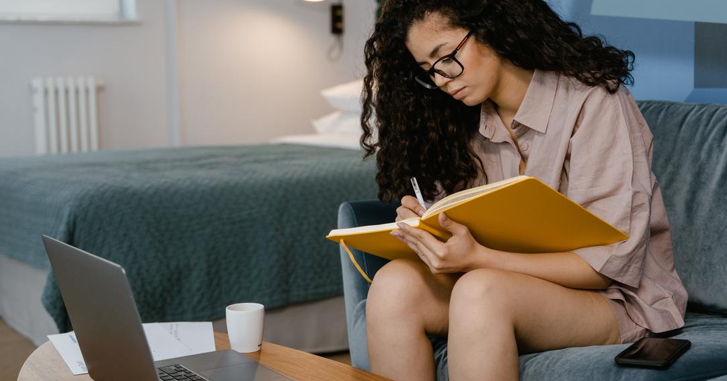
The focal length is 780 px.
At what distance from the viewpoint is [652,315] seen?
4.03 ft

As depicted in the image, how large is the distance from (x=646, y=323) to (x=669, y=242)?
0.16 m

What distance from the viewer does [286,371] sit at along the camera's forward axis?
1071mm

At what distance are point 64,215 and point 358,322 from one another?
0.90 meters

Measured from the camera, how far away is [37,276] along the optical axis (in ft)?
7.61

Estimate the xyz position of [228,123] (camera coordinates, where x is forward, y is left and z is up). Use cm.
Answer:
(425, 73, 37)

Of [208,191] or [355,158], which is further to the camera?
[355,158]

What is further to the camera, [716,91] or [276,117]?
[276,117]

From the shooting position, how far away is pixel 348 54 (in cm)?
460

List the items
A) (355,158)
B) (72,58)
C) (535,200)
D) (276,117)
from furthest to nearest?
(276,117) → (72,58) → (355,158) → (535,200)

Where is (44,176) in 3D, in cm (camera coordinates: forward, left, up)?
(234, 96, 4)

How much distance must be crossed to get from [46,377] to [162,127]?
3.13 meters

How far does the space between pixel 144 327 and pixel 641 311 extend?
0.80 m

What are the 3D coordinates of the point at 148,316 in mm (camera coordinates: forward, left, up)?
(1981, 543, -320)

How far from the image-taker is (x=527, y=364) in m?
1.15

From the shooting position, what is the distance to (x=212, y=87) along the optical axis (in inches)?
164

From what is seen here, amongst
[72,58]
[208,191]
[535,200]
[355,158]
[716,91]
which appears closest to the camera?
[535,200]

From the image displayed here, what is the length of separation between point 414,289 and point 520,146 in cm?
36

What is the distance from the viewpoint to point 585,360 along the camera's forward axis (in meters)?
1.10

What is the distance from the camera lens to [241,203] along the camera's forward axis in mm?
2151

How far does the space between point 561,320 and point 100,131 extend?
3187 mm

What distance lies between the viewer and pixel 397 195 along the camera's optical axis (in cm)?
151

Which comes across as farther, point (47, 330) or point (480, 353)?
point (47, 330)
